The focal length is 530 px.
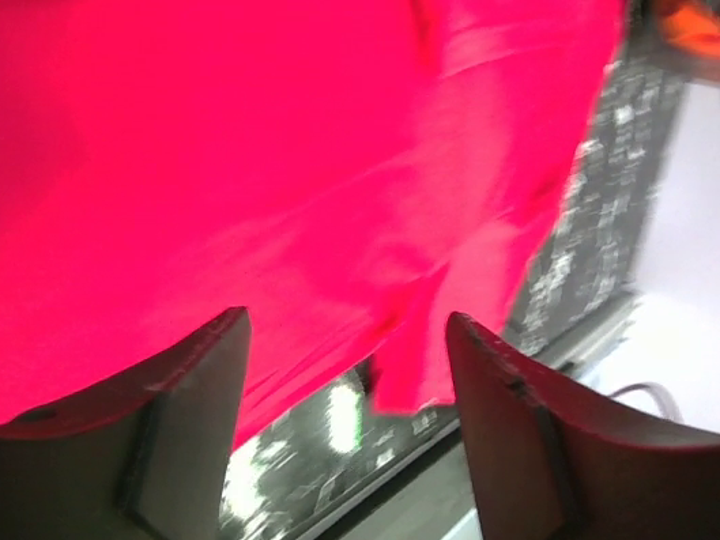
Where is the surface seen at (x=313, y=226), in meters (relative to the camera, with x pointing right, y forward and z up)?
(-0.022, 0.255, 0.021)

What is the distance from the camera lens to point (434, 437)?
1.450ft

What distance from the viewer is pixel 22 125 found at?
0.506 feet

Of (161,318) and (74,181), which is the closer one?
(74,181)

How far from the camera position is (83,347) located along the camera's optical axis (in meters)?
0.194

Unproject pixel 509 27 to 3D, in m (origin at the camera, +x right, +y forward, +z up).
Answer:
(0.087, 0.302, 0.140)

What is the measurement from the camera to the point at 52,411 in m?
0.076

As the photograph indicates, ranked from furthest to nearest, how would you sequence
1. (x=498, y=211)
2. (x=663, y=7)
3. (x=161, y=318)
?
(x=663, y=7)
(x=498, y=211)
(x=161, y=318)

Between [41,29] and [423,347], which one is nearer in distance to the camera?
[41,29]

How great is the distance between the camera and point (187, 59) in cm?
18.2

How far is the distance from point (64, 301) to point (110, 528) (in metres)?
0.137

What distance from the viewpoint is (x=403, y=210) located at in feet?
0.983

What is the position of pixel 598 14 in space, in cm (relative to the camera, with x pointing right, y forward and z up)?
(16.8, 36.7, 18.0)

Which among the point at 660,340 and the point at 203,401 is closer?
the point at 203,401

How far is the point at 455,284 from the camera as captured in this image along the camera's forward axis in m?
0.371

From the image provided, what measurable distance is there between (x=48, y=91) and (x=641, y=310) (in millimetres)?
815

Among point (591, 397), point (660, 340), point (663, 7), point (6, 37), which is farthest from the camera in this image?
point (660, 340)

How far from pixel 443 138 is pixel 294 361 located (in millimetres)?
150

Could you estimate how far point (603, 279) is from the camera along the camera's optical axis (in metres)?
0.624

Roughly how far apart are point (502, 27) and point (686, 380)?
2.224 ft

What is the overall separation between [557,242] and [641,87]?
0.570 feet

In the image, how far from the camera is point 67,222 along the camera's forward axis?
17.3cm

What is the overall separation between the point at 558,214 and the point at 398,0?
0.256m
